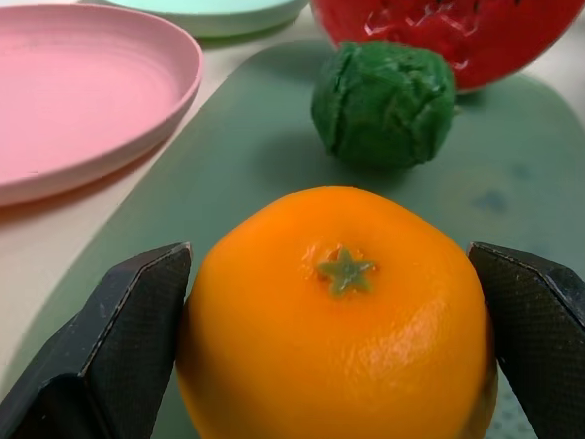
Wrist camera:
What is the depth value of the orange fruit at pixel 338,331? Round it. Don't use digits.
Three inches.
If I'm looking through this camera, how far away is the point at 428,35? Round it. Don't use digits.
Nine inches.
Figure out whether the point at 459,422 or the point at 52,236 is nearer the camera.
The point at 459,422.
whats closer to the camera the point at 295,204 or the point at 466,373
The point at 466,373.
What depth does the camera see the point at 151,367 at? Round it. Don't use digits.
Three inches.
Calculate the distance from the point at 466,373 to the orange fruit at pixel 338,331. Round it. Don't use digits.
One inch.
